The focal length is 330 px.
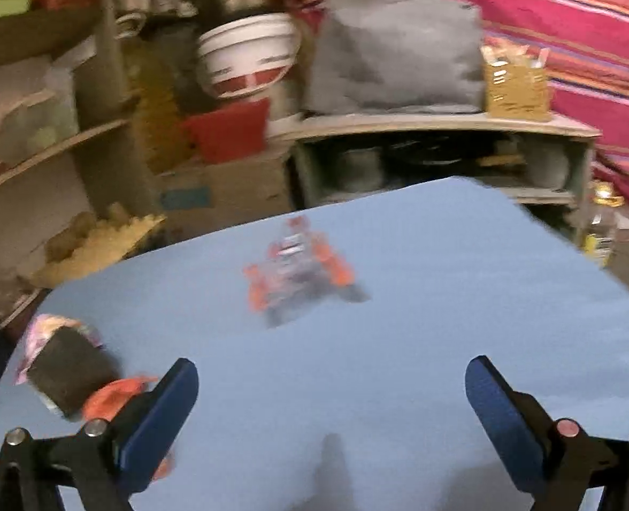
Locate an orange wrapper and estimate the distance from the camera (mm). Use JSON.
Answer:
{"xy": [114, 395], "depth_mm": 212}

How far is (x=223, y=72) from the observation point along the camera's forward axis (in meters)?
0.82

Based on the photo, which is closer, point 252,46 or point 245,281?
point 245,281

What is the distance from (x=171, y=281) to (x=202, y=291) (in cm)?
5.5

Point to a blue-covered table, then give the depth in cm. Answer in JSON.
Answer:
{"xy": [436, 285], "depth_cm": 28.0}

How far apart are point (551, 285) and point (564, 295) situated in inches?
0.64

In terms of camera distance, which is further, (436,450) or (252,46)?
(252,46)

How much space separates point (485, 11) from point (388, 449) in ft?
3.70

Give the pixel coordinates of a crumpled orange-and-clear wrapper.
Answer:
(299, 269)

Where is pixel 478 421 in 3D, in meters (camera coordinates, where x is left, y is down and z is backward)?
(-0.098, 0.101, -0.163)

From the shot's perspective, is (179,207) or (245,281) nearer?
(245,281)

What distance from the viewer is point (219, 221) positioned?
743 millimetres

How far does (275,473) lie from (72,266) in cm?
68.6

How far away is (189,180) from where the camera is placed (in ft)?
2.36

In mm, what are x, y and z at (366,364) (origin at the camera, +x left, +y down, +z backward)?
(-36, 77, -224)

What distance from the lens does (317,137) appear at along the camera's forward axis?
72.0cm

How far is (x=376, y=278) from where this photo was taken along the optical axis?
30.7cm

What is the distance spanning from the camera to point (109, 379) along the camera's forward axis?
0.764 ft

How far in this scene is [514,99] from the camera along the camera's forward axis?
23.13 inches

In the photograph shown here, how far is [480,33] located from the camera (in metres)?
0.58

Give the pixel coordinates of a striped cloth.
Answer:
(569, 18)
